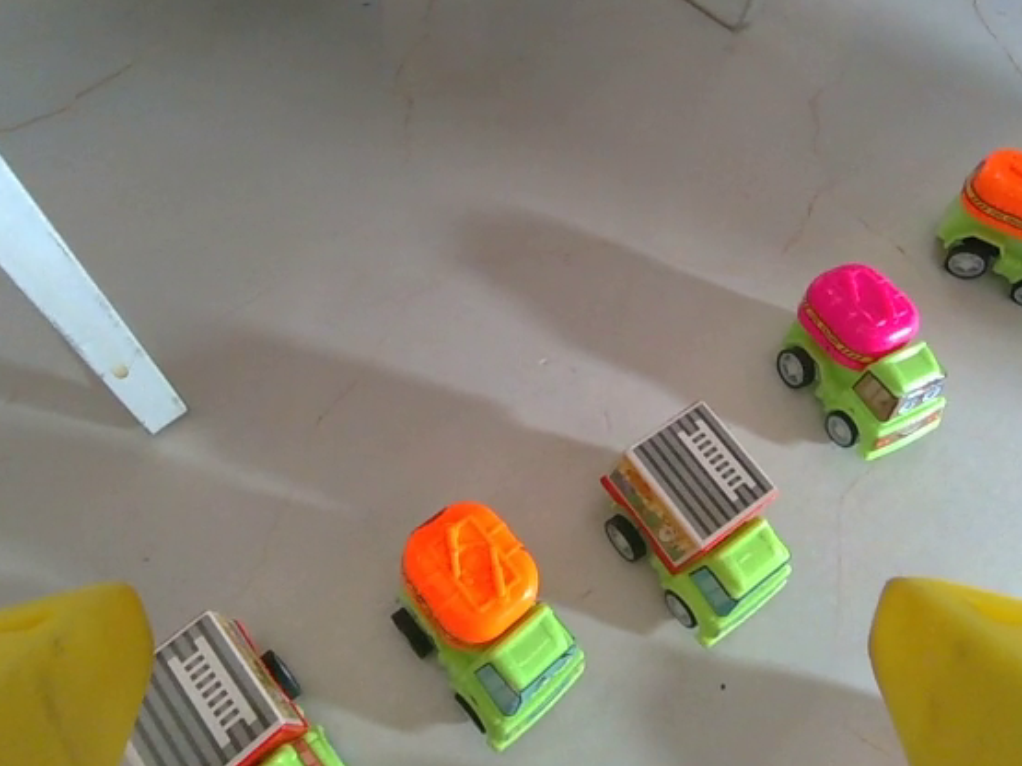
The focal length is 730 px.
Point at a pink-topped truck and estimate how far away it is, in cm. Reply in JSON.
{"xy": [853, 345], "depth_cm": 20.2}
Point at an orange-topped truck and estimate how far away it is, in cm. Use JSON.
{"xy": [472, 608], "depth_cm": 15.3}
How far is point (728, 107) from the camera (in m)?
0.289
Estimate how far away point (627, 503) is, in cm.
18.4
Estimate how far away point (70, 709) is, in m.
0.079
